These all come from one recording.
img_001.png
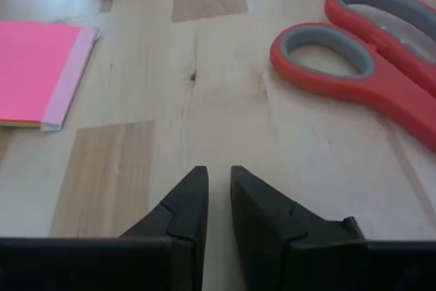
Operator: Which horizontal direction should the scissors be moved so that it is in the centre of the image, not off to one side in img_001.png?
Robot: Left.
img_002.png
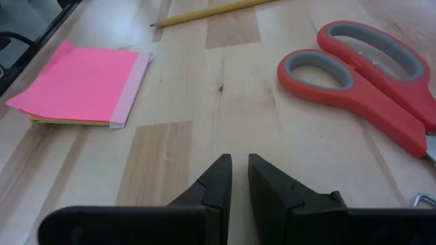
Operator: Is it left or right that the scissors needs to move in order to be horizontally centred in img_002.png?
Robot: Left.
